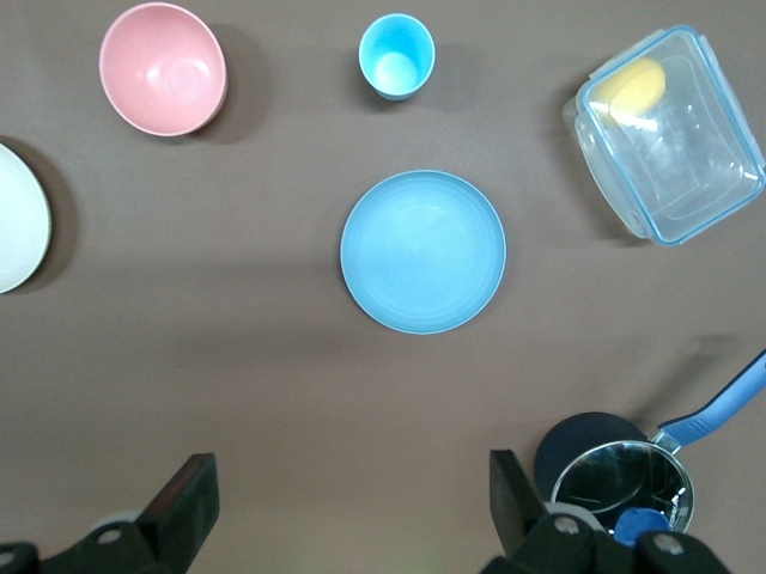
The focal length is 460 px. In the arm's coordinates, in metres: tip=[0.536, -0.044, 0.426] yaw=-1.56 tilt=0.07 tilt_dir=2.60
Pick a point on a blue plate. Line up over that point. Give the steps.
Blue plate: at (424, 238)
Spot straight below the gripper: (386, 277)
Gap right in the picture ≈ 0.048 m
Gap up in the picture ≈ 0.048 m
Picture right, in the arm's axes = (cos(yaw), sin(yaw)) = (cos(-1.56), sin(-1.56)) = (0.011, -1.000)
Picture up, in the arm's axes = (-sin(yaw), cos(yaw)) = (1.000, 0.011)
Move = gap right × picture right + gap up × picture up = 0.048 × (0.011, -1.000) + 0.048 × (1.000, 0.011) = (0.049, -0.047) m
Target = tip + move = (0.536, -0.044) + (0.049, -0.047) = (0.585, -0.091) m
Length of the move = √(0.049² + (-0.047)²) = 0.068 m
Lined up before the move (within 0.02 m)? 0.068 ≥ 0.02, so no
